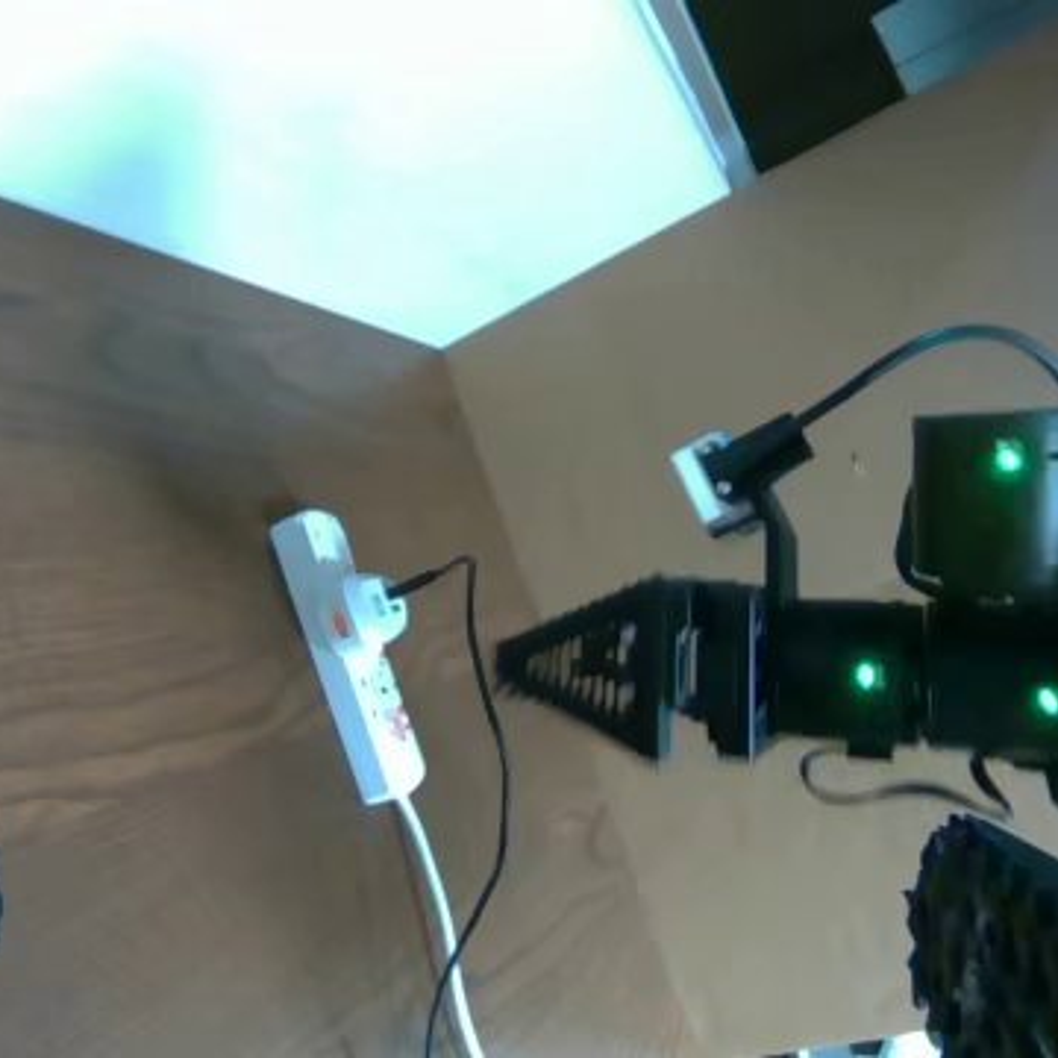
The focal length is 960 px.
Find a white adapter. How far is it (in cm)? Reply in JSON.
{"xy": [354, 618], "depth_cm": 63.2}
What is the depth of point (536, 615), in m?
1.03
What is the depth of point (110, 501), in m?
0.54
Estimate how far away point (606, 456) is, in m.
1.00
